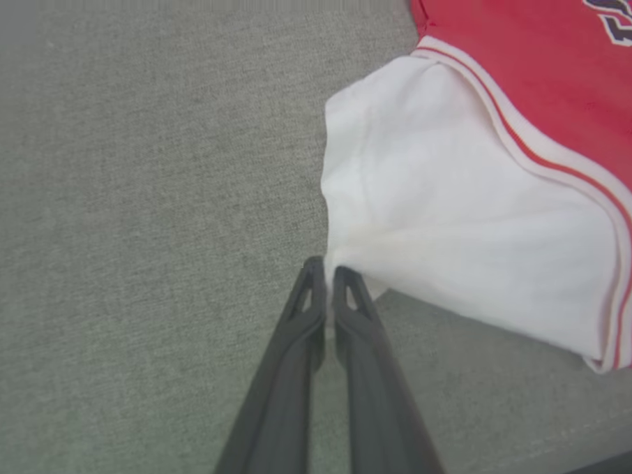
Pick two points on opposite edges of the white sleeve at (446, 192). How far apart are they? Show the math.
True size: about 11.6 cm
Opposite edges: (324, 156), (617, 244)
Size in the image = sqrt((617 - 324)^2 + (244 - 156)^2) = 306 px
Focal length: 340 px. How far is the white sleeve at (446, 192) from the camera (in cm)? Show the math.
Distance = focal length * true size / size in the image = 340 * 11.6 / 306 = 12.9 cm
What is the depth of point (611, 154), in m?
0.137
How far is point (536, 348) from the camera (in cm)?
12.8
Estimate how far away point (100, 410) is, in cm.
12.6
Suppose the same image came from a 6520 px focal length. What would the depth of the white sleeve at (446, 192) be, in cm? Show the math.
Distance = focal length * true size / size in the image = 6520 * 11.6 / 306 = 247.2 cm
